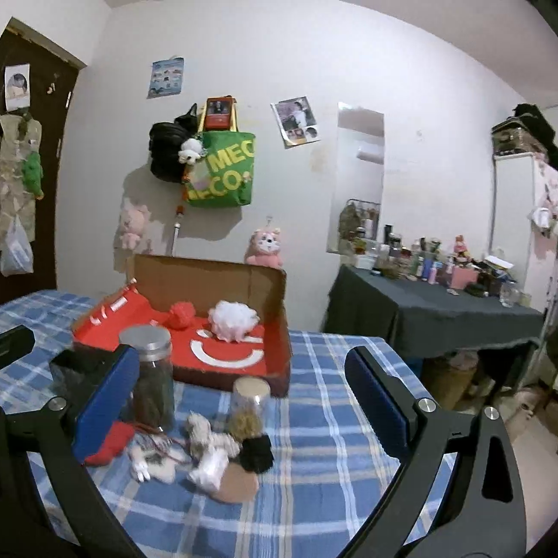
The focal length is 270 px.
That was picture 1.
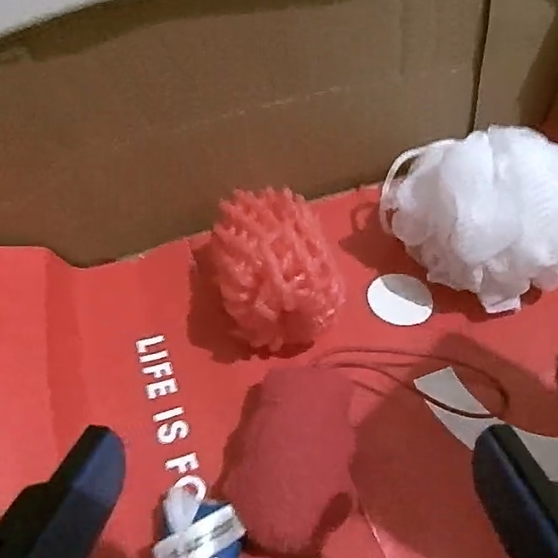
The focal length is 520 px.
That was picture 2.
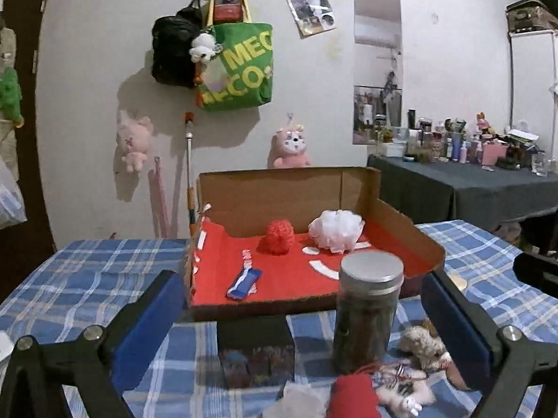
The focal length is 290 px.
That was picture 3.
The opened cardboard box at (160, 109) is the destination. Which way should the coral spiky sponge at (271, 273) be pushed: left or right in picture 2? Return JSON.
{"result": "left"}

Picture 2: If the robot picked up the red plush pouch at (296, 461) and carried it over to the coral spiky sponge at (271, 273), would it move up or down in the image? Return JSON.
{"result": "up"}

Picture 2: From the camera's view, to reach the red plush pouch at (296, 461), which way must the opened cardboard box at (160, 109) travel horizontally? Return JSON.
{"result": "right"}

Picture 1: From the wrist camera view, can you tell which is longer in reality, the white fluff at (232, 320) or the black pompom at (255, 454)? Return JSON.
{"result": "white fluff"}

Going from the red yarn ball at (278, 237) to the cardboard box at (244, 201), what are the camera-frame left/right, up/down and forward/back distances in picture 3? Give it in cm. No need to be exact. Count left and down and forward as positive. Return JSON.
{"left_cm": 7, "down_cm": -6, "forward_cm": 6}

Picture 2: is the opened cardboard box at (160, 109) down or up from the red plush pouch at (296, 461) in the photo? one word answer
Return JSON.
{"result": "up"}

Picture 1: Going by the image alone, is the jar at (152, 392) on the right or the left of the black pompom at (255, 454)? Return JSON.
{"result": "left"}

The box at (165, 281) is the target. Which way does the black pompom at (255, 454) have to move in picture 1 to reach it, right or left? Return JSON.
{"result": "left"}

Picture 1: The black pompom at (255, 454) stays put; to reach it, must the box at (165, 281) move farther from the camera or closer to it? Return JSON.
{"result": "closer"}

